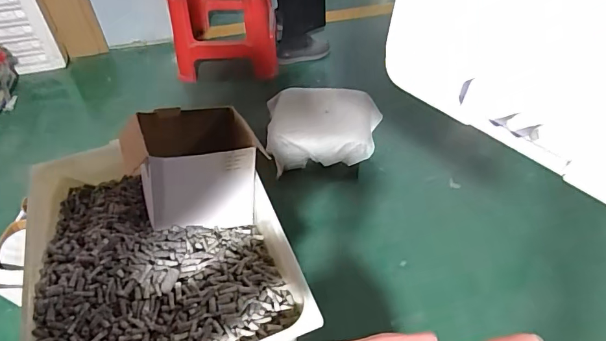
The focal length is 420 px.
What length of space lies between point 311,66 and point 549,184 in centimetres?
90.5

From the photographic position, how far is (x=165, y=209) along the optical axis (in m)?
0.49

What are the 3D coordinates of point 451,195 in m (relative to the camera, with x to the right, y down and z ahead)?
(0.406, 0.068, 1.149)

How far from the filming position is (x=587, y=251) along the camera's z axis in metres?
1.01

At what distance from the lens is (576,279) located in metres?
1.00

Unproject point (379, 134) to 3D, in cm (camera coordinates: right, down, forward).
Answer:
(22.2, -10.4, 121.0)

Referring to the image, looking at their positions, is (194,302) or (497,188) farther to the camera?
(497,188)

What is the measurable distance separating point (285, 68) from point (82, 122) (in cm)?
77.5

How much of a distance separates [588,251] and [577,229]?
0.06 m

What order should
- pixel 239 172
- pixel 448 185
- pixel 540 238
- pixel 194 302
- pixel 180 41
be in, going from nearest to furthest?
pixel 194 302 < pixel 239 172 < pixel 540 238 < pixel 448 185 < pixel 180 41

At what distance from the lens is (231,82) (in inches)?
60.02

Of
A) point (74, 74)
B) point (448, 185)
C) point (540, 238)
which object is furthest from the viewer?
point (74, 74)

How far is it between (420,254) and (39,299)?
898 mm

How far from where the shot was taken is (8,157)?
131.4cm

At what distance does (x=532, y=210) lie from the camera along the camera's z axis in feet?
3.52

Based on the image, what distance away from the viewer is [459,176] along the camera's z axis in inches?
45.93

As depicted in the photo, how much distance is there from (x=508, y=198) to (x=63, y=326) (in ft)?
3.40

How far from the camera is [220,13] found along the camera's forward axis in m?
1.70

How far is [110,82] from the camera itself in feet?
5.17

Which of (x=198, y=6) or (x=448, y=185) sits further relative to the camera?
(x=198, y=6)

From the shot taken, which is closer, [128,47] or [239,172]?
[239,172]

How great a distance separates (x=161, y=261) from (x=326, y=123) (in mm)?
738

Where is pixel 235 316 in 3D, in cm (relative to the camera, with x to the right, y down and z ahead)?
(-6.9, 14.9, 42.9)
